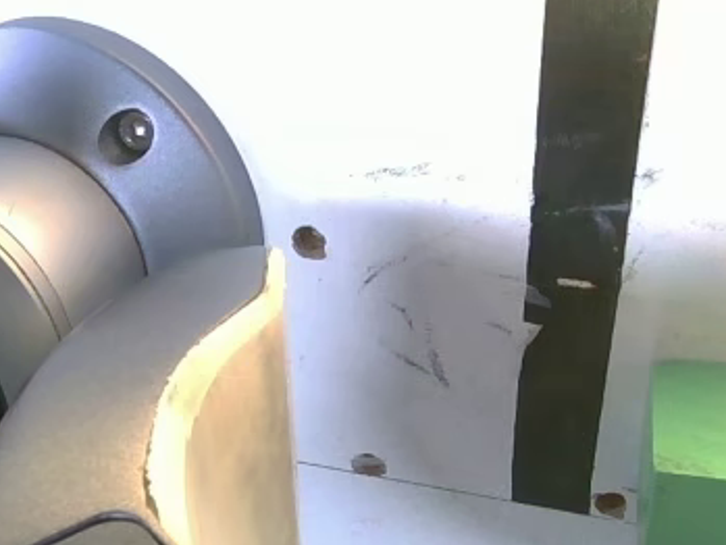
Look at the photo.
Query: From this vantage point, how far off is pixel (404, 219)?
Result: Close to 7.7 inches.
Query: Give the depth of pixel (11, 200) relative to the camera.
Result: It's about 6.5 inches away.
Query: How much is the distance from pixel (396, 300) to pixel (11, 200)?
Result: About 3.7 inches.
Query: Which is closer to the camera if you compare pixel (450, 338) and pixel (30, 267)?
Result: Pixel (30, 267), I think.
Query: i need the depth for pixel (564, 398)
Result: I'd say 8.1 inches.
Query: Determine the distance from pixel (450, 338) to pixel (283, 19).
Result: My estimate is 3.4 inches.
